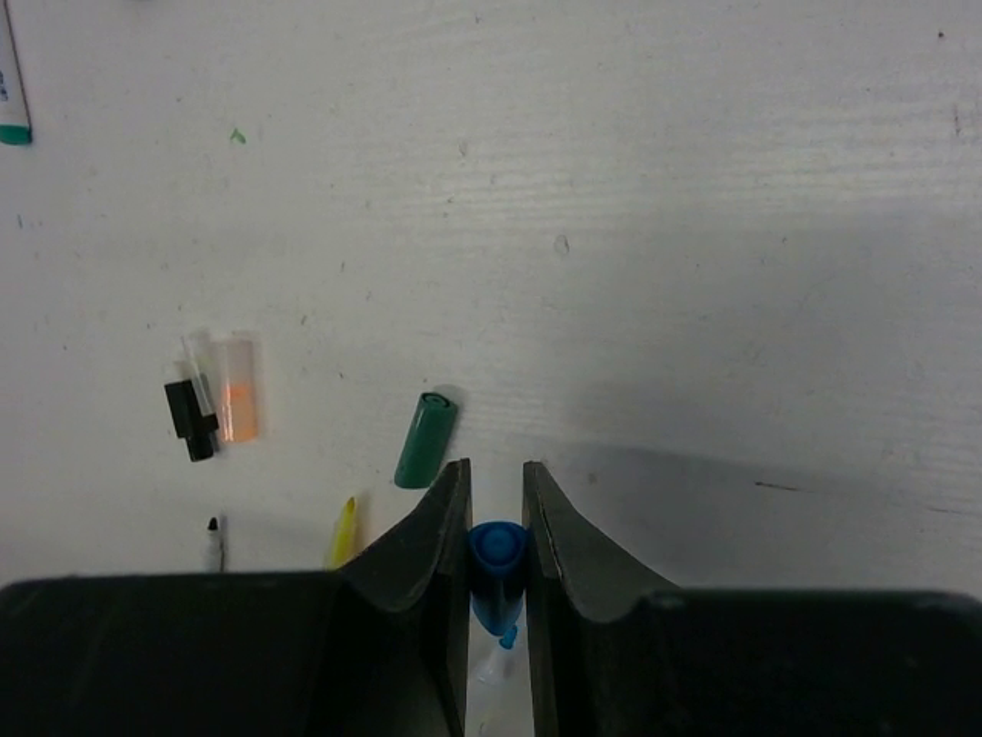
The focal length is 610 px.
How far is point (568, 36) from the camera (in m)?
0.152
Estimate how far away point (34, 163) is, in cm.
27.3
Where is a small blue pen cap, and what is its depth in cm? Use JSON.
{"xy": [494, 558], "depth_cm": 11.6}
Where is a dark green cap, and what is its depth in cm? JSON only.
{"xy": [425, 439], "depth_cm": 18.7}
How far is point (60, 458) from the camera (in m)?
0.311
